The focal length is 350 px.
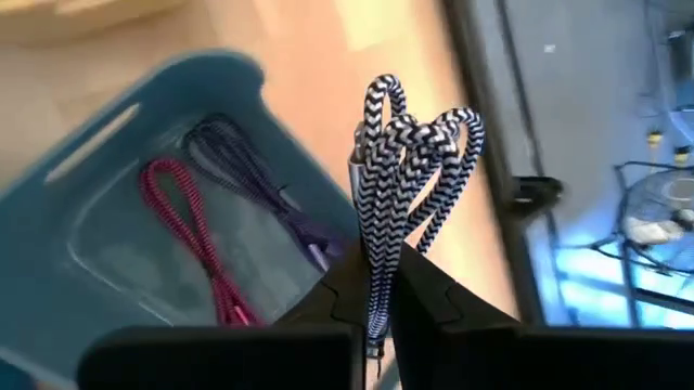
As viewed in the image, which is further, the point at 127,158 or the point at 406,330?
the point at 127,158

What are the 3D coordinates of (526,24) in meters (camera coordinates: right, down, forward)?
(0.843, -0.788, 1.623)

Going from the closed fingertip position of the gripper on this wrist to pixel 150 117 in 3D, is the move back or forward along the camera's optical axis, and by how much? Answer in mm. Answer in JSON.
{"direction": "forward", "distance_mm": 73}

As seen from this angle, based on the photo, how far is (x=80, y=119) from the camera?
195 mm

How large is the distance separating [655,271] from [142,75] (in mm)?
2828

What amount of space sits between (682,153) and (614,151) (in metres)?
0.890

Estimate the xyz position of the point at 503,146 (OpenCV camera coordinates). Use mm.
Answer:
(152, -45, 336)

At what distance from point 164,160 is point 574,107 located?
2136mm

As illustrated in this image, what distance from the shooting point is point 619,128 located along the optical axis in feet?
6.761

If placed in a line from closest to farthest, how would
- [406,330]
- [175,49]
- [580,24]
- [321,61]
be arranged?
[406,330]
[175,49]
[321,61]
[580,24]

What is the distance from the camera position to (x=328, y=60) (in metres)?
0.262

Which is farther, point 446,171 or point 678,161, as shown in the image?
point 678,161

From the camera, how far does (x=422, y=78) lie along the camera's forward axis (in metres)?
0.304

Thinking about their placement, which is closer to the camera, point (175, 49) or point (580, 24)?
point (175, 49)

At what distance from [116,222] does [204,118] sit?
7.8 cm

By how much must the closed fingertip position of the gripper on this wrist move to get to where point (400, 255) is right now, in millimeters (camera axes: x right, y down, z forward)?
(4, -3, -19)

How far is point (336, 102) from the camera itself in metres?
0.268

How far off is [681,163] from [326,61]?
126.55 inches

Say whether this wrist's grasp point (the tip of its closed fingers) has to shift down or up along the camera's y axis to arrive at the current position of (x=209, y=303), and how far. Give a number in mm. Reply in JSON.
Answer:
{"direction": "down", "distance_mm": 54}

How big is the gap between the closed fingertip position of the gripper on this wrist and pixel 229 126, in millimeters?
149

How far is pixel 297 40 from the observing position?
250 millimetres

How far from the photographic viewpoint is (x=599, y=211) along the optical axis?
2018 millimetres

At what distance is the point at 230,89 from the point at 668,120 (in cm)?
311.9

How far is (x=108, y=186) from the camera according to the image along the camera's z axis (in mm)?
197

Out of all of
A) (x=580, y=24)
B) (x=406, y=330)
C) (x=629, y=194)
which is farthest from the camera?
(x=629, y=194)

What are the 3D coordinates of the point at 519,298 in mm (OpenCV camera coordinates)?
(190, 114, 381)

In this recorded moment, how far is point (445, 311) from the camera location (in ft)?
0.208
